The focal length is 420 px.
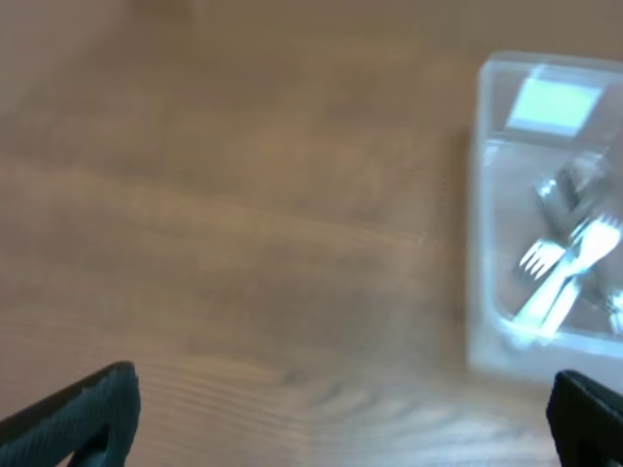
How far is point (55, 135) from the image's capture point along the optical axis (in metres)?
0.54

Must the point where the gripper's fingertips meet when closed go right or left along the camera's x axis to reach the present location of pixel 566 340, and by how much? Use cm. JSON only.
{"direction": "right", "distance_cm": 15.2}

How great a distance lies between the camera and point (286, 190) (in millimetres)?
465

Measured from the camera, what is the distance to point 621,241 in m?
0.40

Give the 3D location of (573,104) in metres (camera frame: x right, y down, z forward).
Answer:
(0.286, -0.142, 0.437)

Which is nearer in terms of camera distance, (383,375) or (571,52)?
(383,375)

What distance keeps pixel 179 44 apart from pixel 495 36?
47.7 centimetres

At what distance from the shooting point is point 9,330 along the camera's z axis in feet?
1.24

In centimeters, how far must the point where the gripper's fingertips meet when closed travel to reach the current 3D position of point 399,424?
25.0

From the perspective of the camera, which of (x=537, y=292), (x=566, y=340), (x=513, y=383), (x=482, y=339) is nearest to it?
(x=566, y=340)

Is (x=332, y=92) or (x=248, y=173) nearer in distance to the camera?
(x=248, y=173)

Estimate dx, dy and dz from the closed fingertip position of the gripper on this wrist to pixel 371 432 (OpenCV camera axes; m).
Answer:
(0.038, 0.114, 0.215)

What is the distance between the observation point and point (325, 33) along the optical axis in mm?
671

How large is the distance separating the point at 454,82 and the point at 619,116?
8.57 inches

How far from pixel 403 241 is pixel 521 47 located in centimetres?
40.0

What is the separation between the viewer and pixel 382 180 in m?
0.47

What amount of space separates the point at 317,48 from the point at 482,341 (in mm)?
516

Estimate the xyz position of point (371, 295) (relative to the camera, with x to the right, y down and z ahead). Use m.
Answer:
(0.056, 0.056, 0.381)

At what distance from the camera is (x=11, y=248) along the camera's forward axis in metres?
0.43

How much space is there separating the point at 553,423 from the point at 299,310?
0.963ft

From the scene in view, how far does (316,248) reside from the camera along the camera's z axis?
1.365ft

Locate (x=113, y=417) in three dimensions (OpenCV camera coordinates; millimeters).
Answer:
(-40, 37, 89)

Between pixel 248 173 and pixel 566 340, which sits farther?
pixel 248 173

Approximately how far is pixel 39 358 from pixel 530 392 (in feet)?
1.30

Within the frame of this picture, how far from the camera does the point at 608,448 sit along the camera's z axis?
71mm

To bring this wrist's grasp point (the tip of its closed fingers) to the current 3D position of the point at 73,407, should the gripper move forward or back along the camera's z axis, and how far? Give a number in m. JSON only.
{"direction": "back", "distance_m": 0.018}

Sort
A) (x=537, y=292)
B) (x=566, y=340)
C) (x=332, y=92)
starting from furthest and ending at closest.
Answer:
(x=332, y=92)
(x=537, y=292)
(x=566, y=340)
